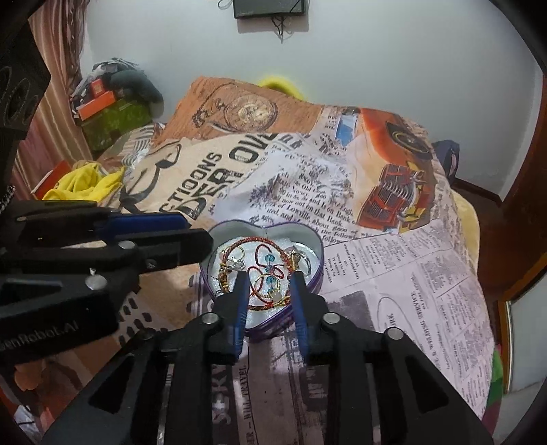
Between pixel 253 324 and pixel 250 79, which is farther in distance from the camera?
pixel 250 79

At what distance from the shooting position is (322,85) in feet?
3.337

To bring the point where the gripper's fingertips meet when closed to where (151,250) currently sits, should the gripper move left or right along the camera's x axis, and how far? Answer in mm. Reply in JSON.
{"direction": "left", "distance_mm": 50}

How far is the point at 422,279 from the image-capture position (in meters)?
0.155

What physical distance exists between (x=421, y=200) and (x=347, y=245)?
6.98 inches

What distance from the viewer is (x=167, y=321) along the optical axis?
0.496ft

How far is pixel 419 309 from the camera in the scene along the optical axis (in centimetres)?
13.7

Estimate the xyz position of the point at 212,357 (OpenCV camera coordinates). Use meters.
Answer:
(-0.020, 0.048, 0.064)

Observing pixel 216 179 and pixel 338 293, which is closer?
pixel 338 293

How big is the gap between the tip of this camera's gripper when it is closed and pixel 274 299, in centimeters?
2.4

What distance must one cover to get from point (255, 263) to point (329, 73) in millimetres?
1252

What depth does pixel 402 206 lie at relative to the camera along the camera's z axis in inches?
9.71

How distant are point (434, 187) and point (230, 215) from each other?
1.138 feet

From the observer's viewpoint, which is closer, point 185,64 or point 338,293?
point 338,293

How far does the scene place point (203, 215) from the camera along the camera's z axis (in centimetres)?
21.1

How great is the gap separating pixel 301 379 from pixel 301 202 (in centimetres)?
17.4

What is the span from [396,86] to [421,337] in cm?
133.2

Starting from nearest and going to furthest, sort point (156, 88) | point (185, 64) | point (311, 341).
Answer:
point (311, 341) < point (185, 64) < point (156, 88)

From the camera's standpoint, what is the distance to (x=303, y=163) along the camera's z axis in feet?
0.848

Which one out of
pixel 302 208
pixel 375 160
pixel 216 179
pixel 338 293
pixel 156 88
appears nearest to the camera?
pixel 338 293

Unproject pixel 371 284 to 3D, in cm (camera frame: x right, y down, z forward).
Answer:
(9.1, 5.1, 16.2)

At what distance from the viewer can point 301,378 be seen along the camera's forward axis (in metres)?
0.116

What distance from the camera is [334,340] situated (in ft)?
0.220

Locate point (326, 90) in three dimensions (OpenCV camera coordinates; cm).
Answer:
(35.7, -80.6, 103.2)

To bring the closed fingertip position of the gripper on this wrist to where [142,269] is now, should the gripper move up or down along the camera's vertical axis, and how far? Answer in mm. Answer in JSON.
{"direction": "up", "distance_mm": 19}

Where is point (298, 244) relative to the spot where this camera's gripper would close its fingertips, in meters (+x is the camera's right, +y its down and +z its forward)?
(0.025, -0.021, 0.041)
